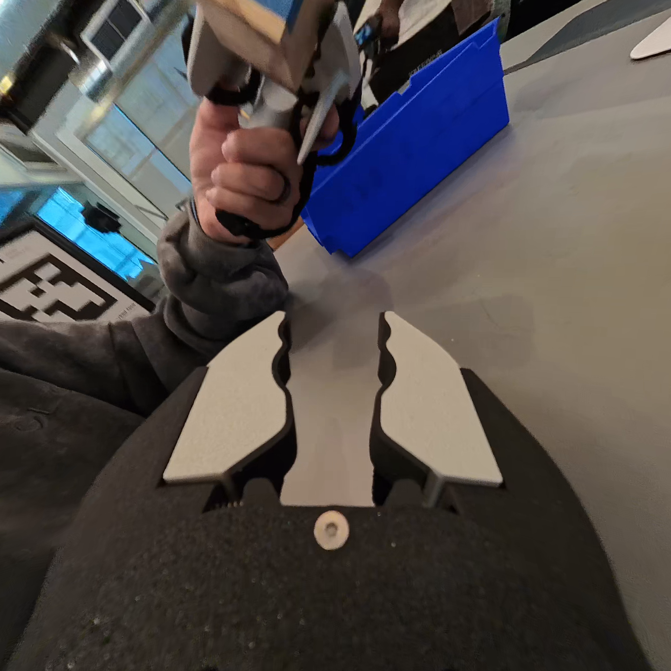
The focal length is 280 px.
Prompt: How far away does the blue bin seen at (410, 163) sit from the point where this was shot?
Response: The blue bin seen at (410, 163) sits about 355 millimetres away.

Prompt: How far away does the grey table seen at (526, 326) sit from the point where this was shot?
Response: The grey table seen at (526, 326) sits about 169 millimetres away.

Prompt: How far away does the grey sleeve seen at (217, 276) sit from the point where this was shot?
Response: The grey sleeve seen at (217, 276) sits about 308 millimetres away.

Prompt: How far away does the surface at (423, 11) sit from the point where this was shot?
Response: The surface at (423, 11) sits about 961 millimetres away.

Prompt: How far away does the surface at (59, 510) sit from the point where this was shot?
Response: The surface at (59, 510) sits about 228 millimetres away.

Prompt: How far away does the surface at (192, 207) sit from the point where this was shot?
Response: The surface at (192, 207) sits about 274 millimetres away.

